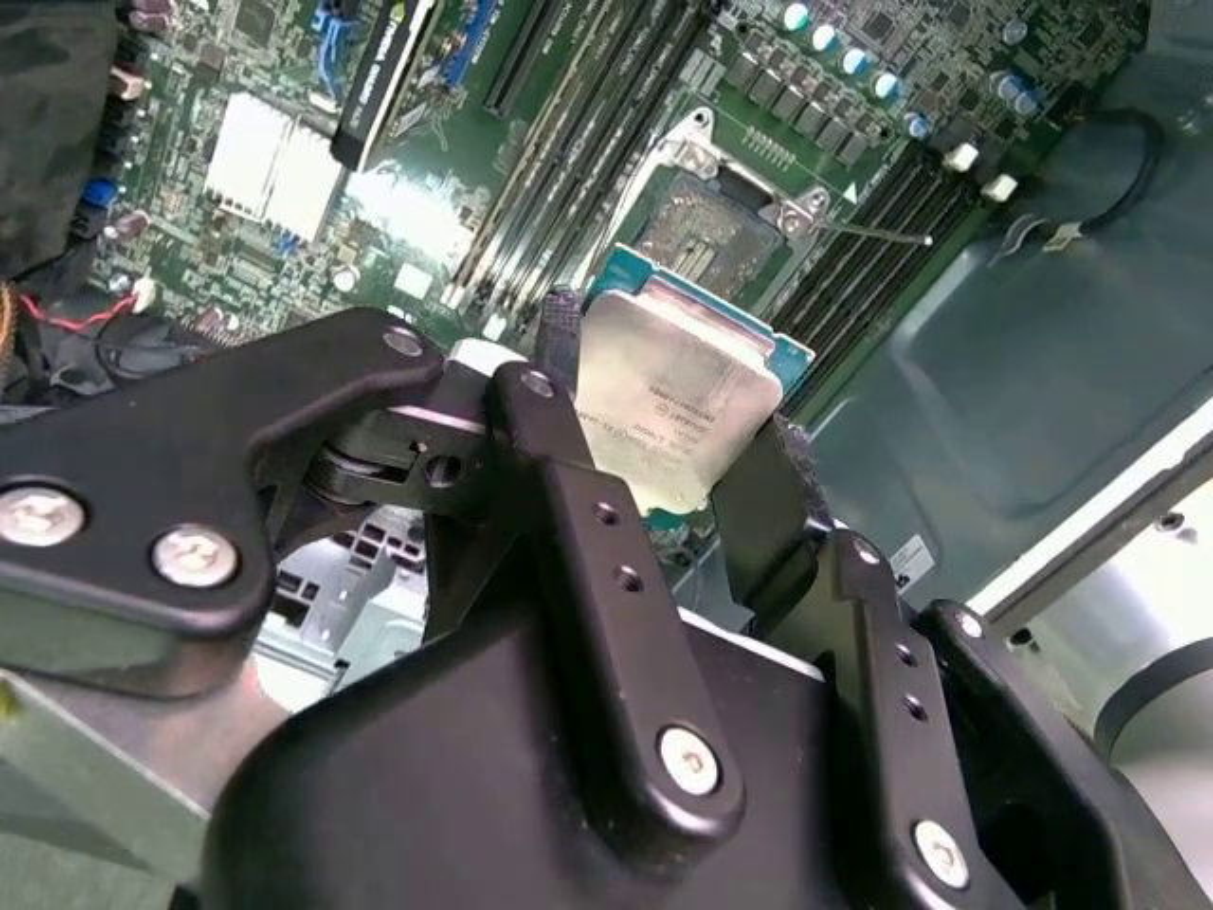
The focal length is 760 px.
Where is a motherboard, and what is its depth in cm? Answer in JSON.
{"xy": [436, 162], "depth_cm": 29.0}
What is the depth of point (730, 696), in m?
0.08
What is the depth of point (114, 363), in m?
0.33
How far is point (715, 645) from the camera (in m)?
0.09
